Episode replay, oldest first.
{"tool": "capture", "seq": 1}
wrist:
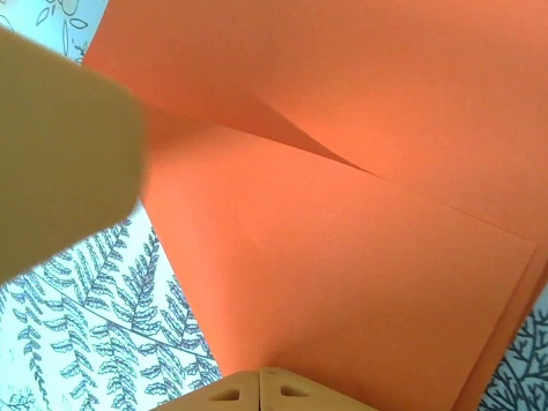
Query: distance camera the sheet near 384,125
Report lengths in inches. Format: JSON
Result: {"result_in": 2.9}
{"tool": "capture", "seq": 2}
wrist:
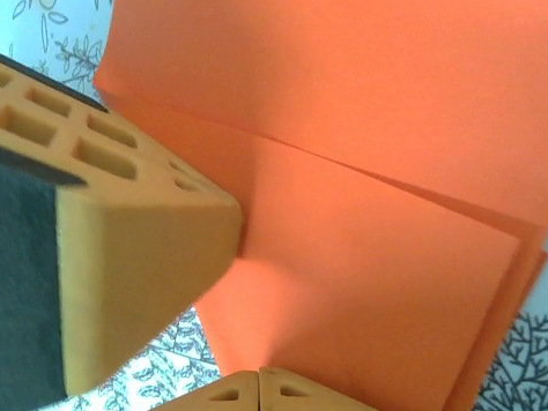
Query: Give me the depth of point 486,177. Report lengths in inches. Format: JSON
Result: {"result_in": 2.6}
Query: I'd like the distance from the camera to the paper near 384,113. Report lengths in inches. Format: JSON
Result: {"result_in": 2.9}
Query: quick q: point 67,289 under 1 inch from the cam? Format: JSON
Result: {"result": false}
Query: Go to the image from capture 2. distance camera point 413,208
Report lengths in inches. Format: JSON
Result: {"result_in": 2.8}
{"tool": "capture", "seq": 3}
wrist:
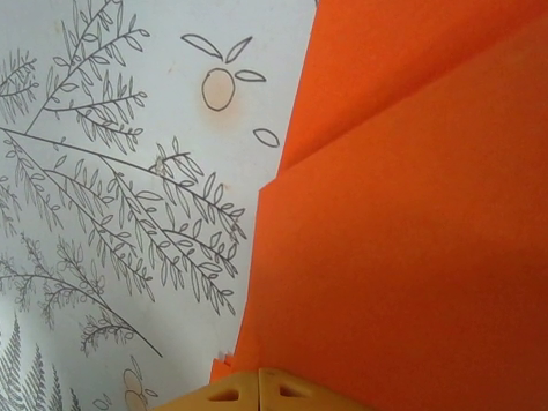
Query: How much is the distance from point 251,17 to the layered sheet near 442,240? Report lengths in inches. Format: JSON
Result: {"result_in": 1.9}
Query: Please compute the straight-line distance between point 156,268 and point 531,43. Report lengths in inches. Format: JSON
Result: {"result_in": 3.5}
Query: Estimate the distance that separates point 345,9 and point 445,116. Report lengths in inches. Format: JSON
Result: {"result_in": 0.9}
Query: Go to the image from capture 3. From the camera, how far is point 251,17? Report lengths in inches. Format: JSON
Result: {"result_in": 3.2}
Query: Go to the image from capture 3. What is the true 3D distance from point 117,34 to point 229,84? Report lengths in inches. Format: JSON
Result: {"result_in": 1.4}
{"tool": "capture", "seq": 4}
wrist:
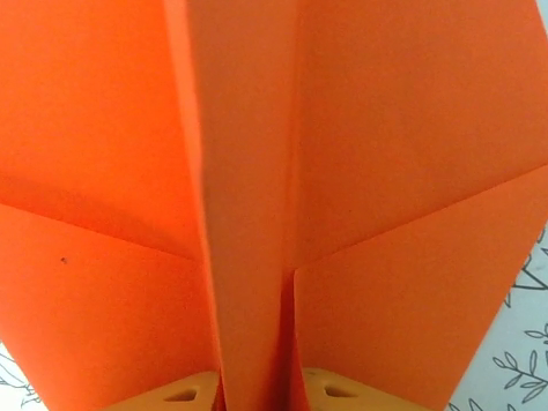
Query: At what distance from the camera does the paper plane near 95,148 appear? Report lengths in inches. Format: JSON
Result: {"result_in": 3.0}
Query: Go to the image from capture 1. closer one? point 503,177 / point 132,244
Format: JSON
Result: {"result": "point 503,177"}
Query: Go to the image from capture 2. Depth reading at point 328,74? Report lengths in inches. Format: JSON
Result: {"result_in": 3.1}
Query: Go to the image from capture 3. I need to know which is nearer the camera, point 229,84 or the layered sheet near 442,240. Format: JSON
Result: {"result": "layered sheet near 442,240"}
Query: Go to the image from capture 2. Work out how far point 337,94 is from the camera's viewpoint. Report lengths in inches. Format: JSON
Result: {"result_in": 3.1}
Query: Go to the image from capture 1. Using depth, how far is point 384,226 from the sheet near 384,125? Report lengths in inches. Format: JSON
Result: {"result_in": 0.6}
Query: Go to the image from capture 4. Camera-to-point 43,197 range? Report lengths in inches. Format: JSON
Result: {"result_in": 2.9}
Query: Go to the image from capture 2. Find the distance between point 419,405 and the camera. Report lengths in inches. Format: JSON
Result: {"result_in": 2.9}
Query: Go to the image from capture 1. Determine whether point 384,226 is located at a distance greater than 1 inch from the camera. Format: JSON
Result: {"result": true}
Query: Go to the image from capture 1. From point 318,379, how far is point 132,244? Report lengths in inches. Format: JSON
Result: {"result_in": 2.4}
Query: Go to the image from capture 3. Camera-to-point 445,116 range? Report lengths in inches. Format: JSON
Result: {"result_in": 2.3}
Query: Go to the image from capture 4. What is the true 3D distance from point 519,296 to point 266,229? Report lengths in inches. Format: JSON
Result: {"result_in": 2.0}
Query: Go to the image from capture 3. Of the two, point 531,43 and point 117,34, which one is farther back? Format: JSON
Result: {"result": "point 117,34"}
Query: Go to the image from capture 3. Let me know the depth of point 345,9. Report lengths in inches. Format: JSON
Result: {"result_in": 2.7}
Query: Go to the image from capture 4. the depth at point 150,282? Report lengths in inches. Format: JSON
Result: {"result_in": 3.0}
